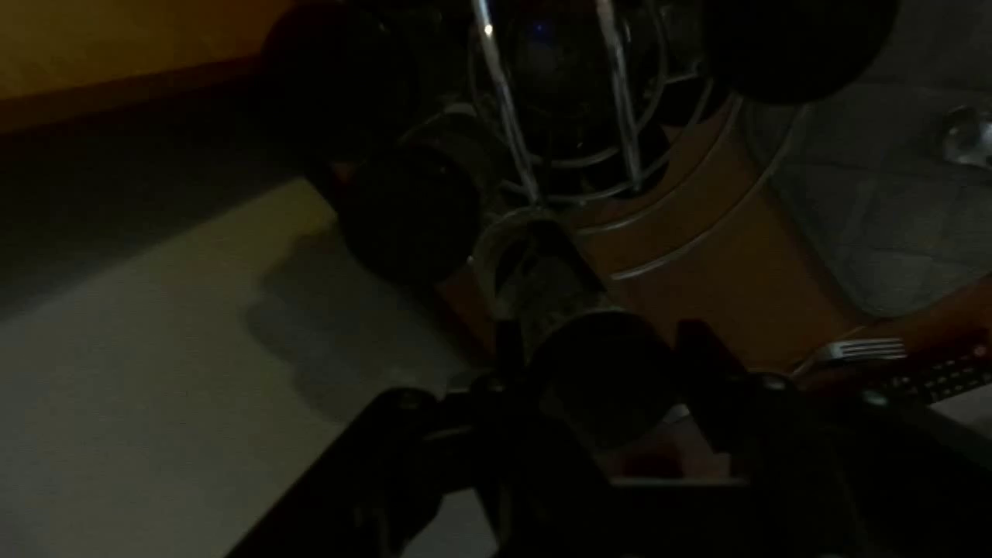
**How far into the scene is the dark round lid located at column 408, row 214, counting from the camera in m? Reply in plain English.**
Estimated at 0.181 meters.

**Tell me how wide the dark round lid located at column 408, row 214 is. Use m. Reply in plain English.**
That'd be about 0.044 meters.

